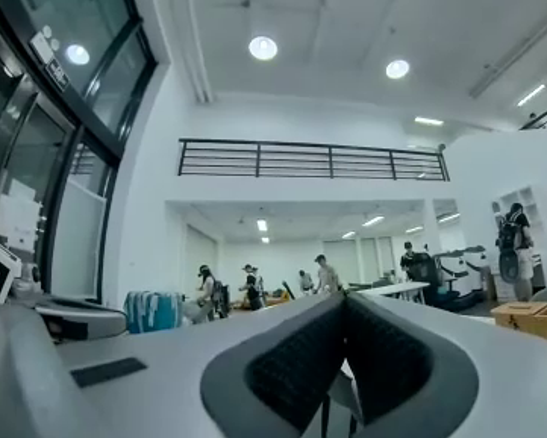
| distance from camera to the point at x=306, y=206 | 191 in |
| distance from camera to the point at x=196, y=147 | 191 in |
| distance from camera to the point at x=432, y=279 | 126 in |
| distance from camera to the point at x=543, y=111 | 139 in |
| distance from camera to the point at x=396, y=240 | 329 in |
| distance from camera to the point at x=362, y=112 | 204 in |
